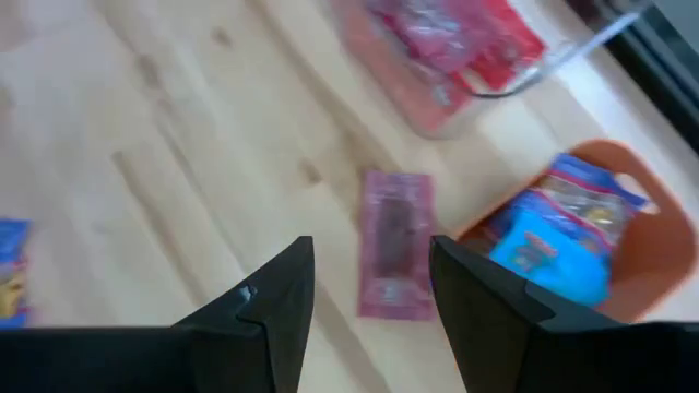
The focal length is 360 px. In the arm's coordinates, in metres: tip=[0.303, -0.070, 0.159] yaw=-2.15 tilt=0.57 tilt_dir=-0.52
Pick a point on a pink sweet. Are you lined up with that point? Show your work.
Pink sweet: pixel (395, 257)
Where the gripper would land: (369, 264)
Gap right in the image ≈ 0.021 m
Gap up in the image ≈ 0.005 m
Image right, in the arm's axes = (cos(yaw), sin(yaw)) = (cos(-2.15), sin(-2.15)) = (-0.547, -0.837)
Image up, in the arm's axes = (-sin(yaw), cos(yaw)) = (0.837, -0.547)
Move = gap right · image right + gap up · image up = 0.021 · (-0.547, -0.837) + 0.005 · (0.837, -0.547) = (-0.007, -0.020) m
Target = tip + move = (0.303, -0.070) + (-0.007, -0.020) = (0.296, -0.090) m
Distance to move = √((-0.007)² + (-0.020)²) = 0.021 m
Lined up (within 0.02 m)? 0.021 ≥ 0.02, so no
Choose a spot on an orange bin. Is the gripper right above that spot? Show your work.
Orange bin: pixel (616, 263)
Where the gripper would land: (369, 264)
Gap right in the image ≈ 0.183 m
Gap up in the image ≈ 0.000 m
Image right, in the arm's axes = (cos(yaw), sin(yaw)) = (cos(-2.15), sin(-2.15)) = (-0.547, -0.837)
Image up, in the arm's axes = (-sin(yaw), cos(yaw)) = (0.837, -0.547)
Move = gap right · image right + gap up · image up = 0.183 · (-0.547, -0.837) + 0.000 · (0.837, -0.547) = (-0.100, -0.153) m
Target = tip + move = (0.303, -0.070) + (-0.100, -0.153) = (0.203, -0.223) m
Distance to move = √((-0.100)² + (-0.153)²) = 0.183 m
Lined up (within 0.02 m)? 0.183 ≥ 0.02, so no
